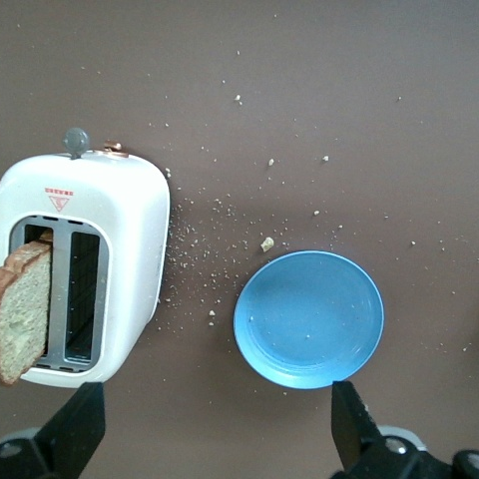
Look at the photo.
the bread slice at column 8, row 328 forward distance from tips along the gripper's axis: 5 inches
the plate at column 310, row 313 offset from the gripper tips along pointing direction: 14 inches
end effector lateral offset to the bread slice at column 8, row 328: 7 inches to the left
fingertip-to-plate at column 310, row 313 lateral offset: 4 inches to the right
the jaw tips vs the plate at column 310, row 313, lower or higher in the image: lower
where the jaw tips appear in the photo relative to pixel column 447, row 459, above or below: above
